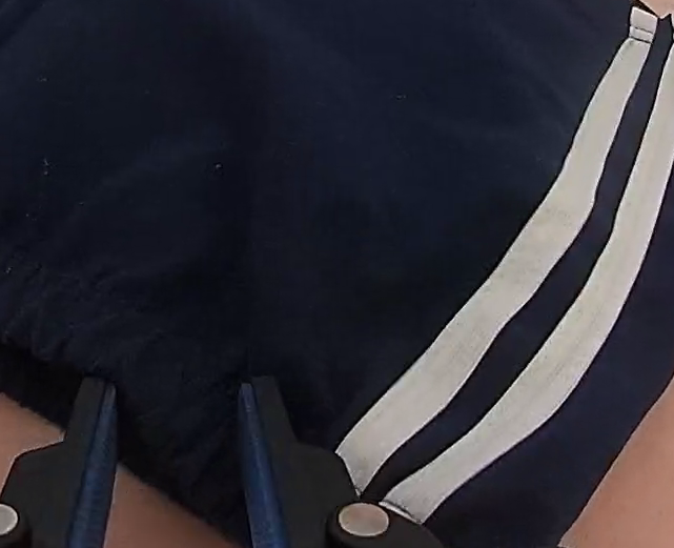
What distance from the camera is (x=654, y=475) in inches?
6.96

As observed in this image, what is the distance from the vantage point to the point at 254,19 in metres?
0.199

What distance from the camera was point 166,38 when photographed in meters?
0.192

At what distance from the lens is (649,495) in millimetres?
174

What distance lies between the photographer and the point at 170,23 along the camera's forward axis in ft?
0.638

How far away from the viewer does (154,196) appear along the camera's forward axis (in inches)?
6.66
